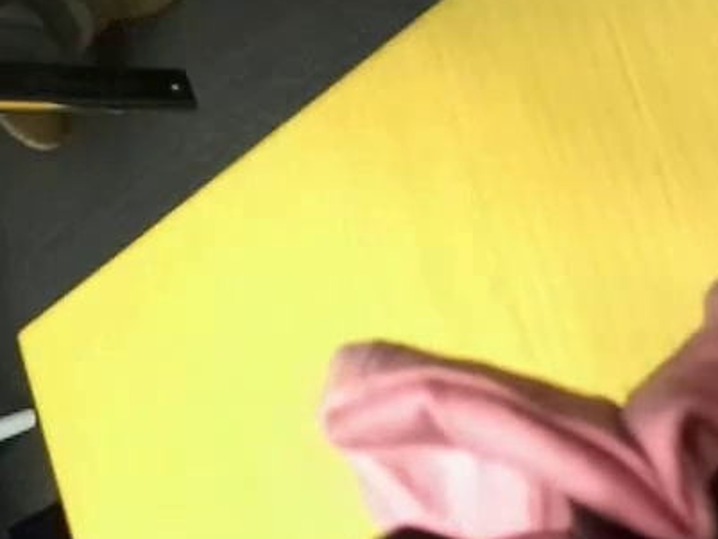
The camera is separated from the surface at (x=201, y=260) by 47 centimeters.
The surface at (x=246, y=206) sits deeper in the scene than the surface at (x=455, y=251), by 7 centimeters.
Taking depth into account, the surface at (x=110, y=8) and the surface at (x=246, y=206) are 138 centimeters apart.
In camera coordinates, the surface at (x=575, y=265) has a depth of 35 centimeters.
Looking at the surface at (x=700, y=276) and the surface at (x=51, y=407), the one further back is the surface at (x=51, y=407).
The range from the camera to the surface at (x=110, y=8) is 177 centimeters.
